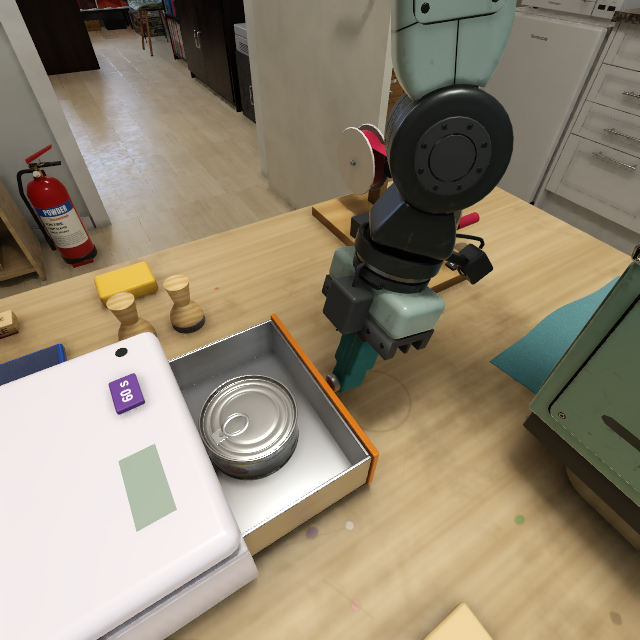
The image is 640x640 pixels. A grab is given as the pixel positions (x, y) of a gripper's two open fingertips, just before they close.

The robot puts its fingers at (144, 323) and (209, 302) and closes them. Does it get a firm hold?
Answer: No

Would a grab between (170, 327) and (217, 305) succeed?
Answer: No

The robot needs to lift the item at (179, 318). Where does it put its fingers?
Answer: [[160, 307], [203, 294]]

